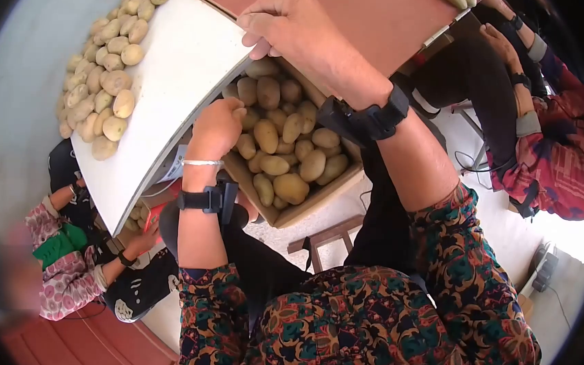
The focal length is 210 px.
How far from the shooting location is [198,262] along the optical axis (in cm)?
24.7

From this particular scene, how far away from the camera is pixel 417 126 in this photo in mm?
168

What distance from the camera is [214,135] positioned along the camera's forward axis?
0.26 metres

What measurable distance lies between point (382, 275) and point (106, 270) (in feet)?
2.48

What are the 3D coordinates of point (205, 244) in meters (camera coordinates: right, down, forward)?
(-0.114, 0.082, 0.253)

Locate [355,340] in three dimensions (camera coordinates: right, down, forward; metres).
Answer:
(0.070, 0.166, 0.169)

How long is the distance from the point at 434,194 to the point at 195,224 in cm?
28.3

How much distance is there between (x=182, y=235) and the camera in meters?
0.25

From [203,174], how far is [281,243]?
576 millimetres

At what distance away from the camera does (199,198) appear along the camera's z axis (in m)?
0.25

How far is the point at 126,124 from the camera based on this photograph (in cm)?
33.6

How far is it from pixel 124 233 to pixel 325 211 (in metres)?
0.76

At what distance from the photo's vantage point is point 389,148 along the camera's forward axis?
19.2 cm

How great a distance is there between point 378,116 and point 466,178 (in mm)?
795

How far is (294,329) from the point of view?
203mm

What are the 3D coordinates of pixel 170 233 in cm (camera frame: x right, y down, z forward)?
(-19.9, 8.4, 29.7)

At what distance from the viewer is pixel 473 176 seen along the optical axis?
2.084 ft
